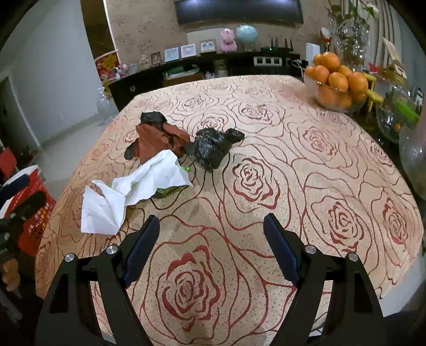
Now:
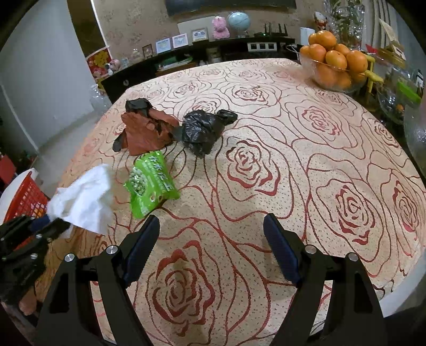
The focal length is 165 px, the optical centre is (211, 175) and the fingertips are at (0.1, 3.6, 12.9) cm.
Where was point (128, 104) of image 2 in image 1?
[144, 116]
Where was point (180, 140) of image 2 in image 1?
[192, 155]
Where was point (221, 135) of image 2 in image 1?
[228, 151]
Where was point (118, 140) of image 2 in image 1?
[130, 148]
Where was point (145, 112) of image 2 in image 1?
[159, 126]
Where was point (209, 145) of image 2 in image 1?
[218, 161]
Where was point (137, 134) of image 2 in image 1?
[150, 145]
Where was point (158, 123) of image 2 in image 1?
[170, 137]
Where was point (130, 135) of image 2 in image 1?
[143, 146]
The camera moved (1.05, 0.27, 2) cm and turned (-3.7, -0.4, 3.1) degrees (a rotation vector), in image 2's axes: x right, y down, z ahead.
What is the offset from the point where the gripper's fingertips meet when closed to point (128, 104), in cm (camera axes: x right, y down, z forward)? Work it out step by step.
Same point in image 1: (144, 116)
Lens distortion: too large to triangulate
Estimated depth ≈ 17.9 cm
Right of the camera ≈ -10.7 cm
Down from the camera ≈ -9.1 cm
From the fingertips = (right, down, depth) - fingertips = (-10.7, -9.1, 17.9) - (0.1, 3.6, 12.9) = (-10.8, -12.7, 5.0) cm
Between the fingers? no
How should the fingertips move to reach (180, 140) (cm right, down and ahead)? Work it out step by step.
Same point in image 1: (192, 155)
Lens distortion: small
Corrected for the turn = (192, 155) rotated by (3.7, 0.4, -3.1) degrees = (192, 145)
Parallax in x = 192 - 180 = 12 px
Pixels from centre = 192 - 211 = -19 px
Depth = (focal length · move right - pixels from centre · move ahead) / parallax = (165 · 1.05 - (-19) · 2) / 12 = (173.25 - (-38)) / 12 = 211.25 / 12 = 17.6 cm
Right of the camera ≈ -3.4 cm
Down from the camera ≈ -3.9 cm
From the fingertips = (right, down, depth) - fingertips = (-3.4, -3.9, 17.6) - (0.1, 3.6, 12.9) = (-3.5, -7.5, 4.7) cm
Between the fingers? no
